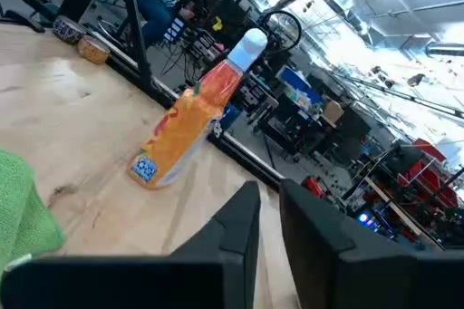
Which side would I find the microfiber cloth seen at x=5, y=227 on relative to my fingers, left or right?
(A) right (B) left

B

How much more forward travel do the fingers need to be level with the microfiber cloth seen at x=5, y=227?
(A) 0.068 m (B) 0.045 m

A

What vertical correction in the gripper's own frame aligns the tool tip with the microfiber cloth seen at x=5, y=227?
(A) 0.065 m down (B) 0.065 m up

A

